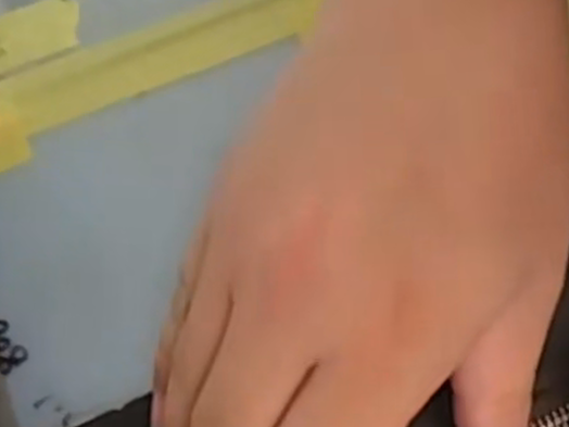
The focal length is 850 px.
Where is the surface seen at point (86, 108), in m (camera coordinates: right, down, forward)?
(-0.069, -0.037, 0.293)

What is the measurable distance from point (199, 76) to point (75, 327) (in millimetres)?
96

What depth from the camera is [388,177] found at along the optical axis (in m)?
0.190

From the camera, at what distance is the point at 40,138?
0.942 ft

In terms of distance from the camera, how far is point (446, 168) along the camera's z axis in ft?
0.630

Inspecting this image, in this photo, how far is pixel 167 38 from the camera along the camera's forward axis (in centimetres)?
30.0

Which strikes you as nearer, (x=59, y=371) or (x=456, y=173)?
(x=456, y=173)

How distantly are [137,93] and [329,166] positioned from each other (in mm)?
122

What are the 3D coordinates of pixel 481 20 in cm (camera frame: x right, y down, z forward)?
(4.8, -4.7, 20.5)

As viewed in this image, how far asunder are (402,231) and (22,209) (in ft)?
0.471

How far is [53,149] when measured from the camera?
28.5cm

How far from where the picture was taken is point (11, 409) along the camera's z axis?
0.838 feet

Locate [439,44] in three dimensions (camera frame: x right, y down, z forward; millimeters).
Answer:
(37, -41, 201)

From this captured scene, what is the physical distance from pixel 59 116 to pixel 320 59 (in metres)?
0.117

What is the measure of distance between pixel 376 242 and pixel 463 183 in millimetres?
25

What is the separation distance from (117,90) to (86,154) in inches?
1.07

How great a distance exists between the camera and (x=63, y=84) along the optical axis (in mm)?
296

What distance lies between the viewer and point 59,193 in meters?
0.278

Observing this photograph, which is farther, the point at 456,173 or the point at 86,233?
the point at 86,233

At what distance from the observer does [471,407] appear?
230 millimetres
